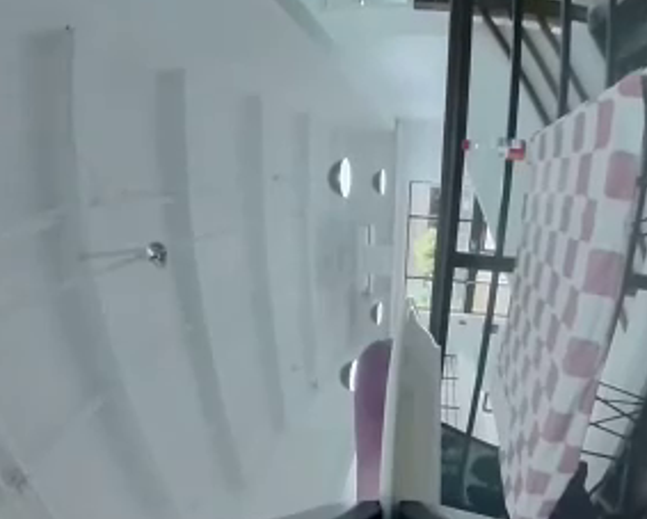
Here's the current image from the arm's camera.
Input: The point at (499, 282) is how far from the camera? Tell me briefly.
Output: In camera coordinates, the point at (499, 282) has a depth of 52.9 inches.
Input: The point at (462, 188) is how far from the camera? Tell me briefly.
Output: In camera coordinates, the point at (462, 188) has a depth of 49.8 inches.
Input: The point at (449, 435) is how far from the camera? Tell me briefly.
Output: In camera coordinates, the point at (449, 435) has a depth of 50.6 inches.
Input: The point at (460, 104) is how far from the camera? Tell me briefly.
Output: In camera coordinates, the point at (460, 104) has a depth of 47.2 inches.
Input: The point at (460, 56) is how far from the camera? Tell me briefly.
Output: In camera coordinates, the point at (460, 56) has a depth of 45.7 inches.
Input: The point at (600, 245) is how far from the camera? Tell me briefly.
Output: In camera coordinates, the point at (600, 245) has a depth of 20.8 inches.
